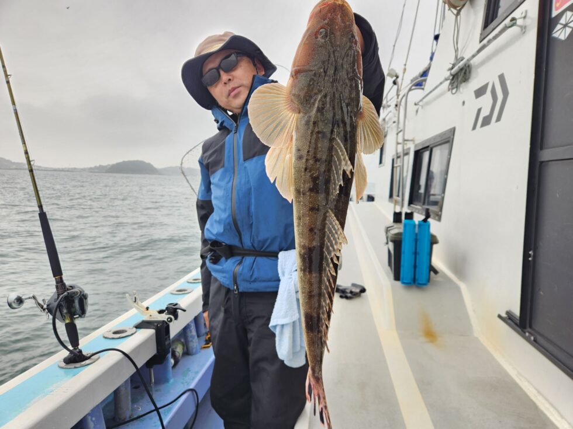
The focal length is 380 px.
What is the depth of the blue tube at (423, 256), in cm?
226.9
